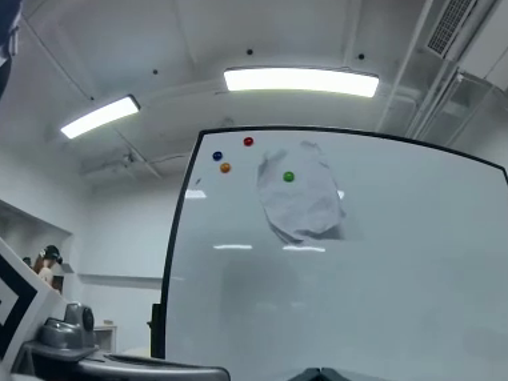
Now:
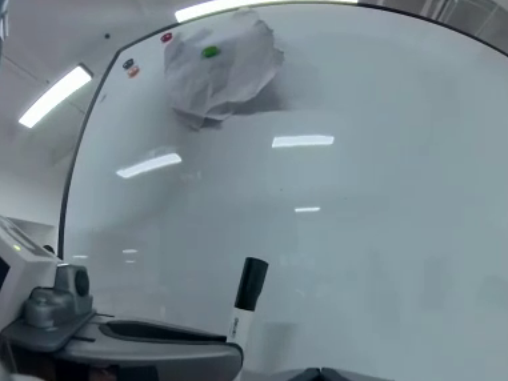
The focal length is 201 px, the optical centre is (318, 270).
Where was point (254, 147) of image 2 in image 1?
[322, 261]
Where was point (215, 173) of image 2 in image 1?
[300, 274]
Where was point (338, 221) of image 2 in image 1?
[364, 307]
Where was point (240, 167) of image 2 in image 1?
[315, 272]
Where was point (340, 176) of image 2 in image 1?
[367, 283]
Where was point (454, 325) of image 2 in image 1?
[422, 363]
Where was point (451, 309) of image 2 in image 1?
[421, 354]
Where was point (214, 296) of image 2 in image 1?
[297, 342]
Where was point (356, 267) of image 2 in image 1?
[372, 330]
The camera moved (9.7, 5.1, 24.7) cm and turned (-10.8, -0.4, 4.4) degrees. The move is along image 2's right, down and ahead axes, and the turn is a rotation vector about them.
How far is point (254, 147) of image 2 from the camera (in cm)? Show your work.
Match in image 1: (322, 261)
Lens distortion: too large to triangulate
Estimated depth ≈ 24.3 cm
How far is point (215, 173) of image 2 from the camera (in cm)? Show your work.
Match in image 1: (300, 274)
Lens distortion: too large to triangulate
Estimated depth ≈ 24.1 cm
